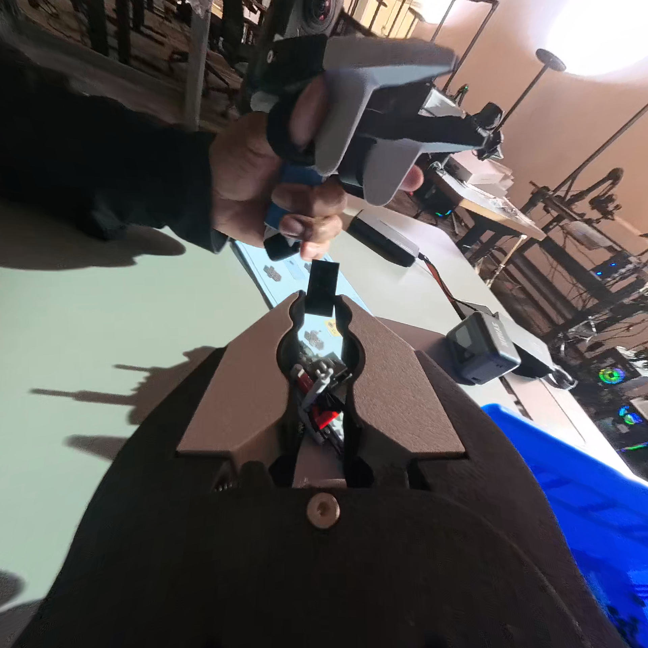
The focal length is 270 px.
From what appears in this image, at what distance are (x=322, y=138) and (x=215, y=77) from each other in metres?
4.38

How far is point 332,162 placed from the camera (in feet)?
0.48

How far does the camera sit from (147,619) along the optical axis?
0.04 meters

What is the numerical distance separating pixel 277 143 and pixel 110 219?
163 mm

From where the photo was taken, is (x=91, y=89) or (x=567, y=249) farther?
(x=567, y=249)

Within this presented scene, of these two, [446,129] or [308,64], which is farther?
[446,129]

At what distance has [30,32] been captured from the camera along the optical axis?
1.43m

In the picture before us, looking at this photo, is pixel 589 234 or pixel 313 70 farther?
pixel 589 234

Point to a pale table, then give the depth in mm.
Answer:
(105, 315), 201 mm

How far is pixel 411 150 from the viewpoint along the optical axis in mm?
186

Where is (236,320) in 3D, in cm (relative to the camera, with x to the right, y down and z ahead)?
(-8.0, -0.4, 24.9)

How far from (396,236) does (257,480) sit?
0.48 m

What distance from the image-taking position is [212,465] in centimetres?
6.1

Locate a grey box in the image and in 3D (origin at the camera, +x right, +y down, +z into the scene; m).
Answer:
(487, 350), at (0.187, 0.031, 0.310)

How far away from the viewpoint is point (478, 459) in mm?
64

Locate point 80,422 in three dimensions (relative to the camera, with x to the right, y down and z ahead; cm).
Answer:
(-14.0, 5.7, 15.7)

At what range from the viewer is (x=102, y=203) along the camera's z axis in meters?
0.21

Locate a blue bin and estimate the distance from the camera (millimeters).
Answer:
[578, 491], 201 millimeters

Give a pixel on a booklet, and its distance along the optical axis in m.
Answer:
(280,277), 0.310 m

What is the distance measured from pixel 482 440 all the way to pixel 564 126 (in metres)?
4.75

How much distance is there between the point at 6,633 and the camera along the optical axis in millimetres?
107
